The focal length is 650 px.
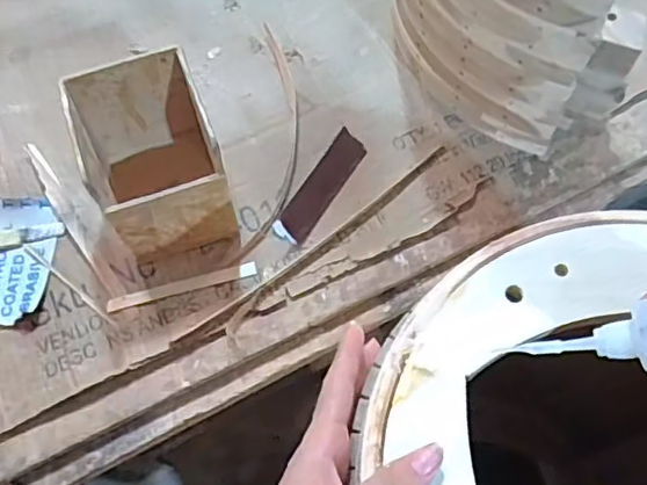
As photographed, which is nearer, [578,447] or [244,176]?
[244,176]

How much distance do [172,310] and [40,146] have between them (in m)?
0.24

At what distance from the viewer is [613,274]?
1.191 ft

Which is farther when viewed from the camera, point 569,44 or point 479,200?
point 479,200

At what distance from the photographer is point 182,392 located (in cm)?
58.4

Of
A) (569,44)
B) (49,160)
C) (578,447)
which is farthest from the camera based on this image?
(578,447)

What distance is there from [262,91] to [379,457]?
0.49 metres

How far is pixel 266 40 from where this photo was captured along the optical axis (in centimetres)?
74.1

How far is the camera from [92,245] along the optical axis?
2.067ft

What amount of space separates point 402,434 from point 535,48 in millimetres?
371

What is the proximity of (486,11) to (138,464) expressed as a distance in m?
0.99

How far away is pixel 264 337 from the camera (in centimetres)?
60.3

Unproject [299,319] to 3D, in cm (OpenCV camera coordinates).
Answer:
(-2.2, 7.2, 61.0)

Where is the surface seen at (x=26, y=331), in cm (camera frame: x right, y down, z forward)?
(-27.2, 8.1, 59.6)

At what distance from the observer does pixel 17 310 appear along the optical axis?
60.3 centimetres

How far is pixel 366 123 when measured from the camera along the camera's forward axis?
0.69 metres

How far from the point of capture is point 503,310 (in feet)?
1.18

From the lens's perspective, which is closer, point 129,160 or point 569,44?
point 569,44

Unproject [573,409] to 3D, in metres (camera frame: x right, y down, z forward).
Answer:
(0.292, 0.194, 0.760)

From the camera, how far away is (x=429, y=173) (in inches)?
26.29

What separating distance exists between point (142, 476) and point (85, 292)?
71.7 cm

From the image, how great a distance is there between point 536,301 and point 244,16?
21.15 inches

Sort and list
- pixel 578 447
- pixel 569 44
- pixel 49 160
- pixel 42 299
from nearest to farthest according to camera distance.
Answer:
pixel 569 44 < pixel 42 299 < pixel 49 160 < pixel 578 447
